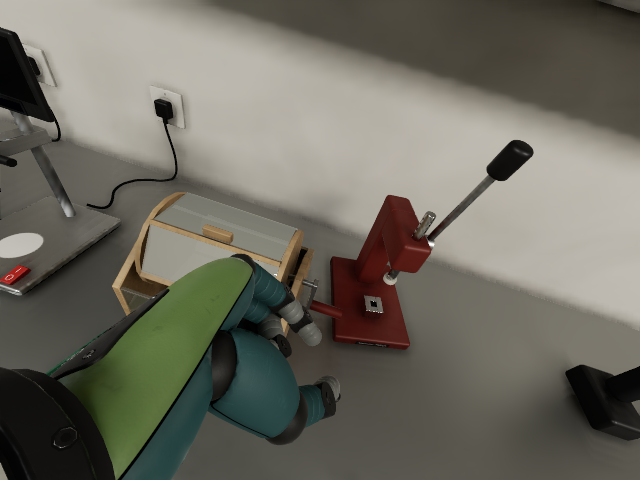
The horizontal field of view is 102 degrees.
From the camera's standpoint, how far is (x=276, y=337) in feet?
0.514

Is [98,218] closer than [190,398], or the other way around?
[190,398]

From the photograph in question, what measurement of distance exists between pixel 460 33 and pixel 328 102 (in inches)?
10.44

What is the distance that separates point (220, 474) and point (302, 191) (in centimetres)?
60.1

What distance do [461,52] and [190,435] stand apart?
63.8cm

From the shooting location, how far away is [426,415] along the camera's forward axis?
0.455 m

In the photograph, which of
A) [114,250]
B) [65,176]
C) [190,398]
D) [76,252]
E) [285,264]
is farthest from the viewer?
[65,176]

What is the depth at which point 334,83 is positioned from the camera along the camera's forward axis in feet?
1.808

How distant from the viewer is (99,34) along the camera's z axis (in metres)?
0.595

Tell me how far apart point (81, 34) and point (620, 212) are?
1.300m

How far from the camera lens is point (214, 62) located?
578 millimetres

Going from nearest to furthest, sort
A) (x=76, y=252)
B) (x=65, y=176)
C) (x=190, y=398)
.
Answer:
(x=190, y=398) → (x=76, y=252) → (x=65, y=176)

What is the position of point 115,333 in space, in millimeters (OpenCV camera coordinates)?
(-61, 28, 78)

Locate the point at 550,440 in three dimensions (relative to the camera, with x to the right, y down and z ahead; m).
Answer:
(0.420, 0.365, 0.472)

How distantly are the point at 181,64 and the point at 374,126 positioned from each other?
465 millimetres

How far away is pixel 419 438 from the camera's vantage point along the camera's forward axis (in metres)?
0.427

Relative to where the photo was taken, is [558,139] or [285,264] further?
[558,139]

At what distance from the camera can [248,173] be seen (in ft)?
2.421

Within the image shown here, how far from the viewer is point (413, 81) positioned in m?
0.518

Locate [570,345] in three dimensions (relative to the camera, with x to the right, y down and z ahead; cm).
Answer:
(63.1, 26.6, 65.3)

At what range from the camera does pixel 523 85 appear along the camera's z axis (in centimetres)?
48.4

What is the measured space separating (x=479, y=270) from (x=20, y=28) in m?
1.347

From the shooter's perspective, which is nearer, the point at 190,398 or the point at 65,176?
the point at 190,398
